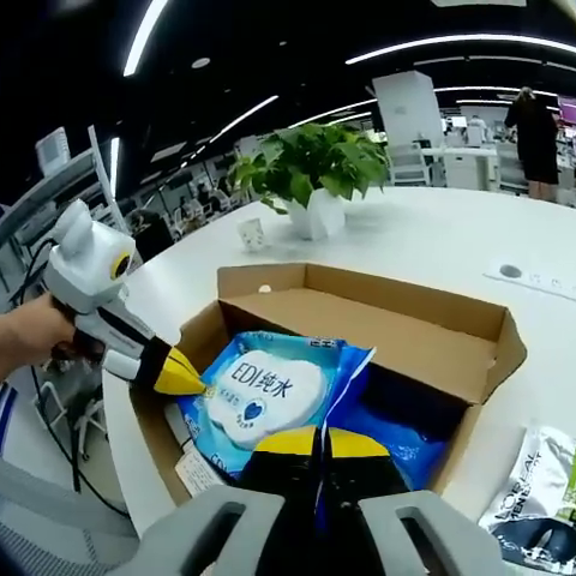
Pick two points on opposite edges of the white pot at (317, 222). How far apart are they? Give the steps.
Real span ~ 14.1 cm
Edge pixels: (293, 226), (342, 203)
Span in pixels = sqrt((342 - 293)**2 + (226 - 203)**2) = 54 px
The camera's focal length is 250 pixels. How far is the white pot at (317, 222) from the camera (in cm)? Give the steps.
Depth = focal length * real span / span in pixels = 250 * 14.1 / 54 = 65.3 cm
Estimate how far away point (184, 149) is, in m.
4.57
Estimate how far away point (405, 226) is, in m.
0.57
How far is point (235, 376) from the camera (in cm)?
18.0
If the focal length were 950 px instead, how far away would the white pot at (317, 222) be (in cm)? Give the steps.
Depth = focal length * real span / span in pixels = 950 * 14.1 / 54 = 248.1 cm
